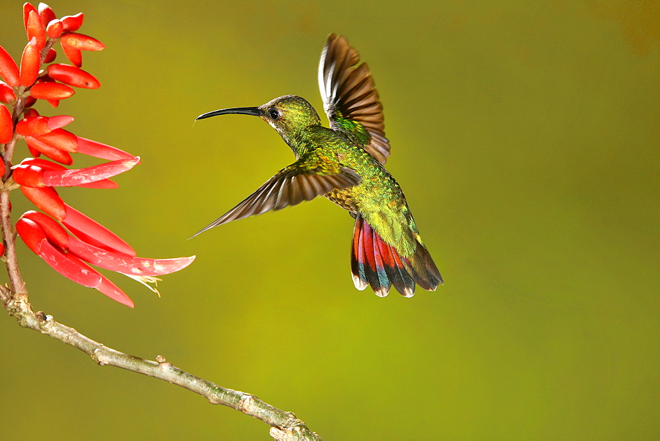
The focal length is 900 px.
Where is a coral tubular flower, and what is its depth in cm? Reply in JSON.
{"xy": [88, 255], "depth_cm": 30.1}
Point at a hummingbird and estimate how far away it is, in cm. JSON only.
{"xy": [343, 172], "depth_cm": 33.8}
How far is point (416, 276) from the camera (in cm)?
35.5
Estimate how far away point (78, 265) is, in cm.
29.7
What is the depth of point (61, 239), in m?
0.299
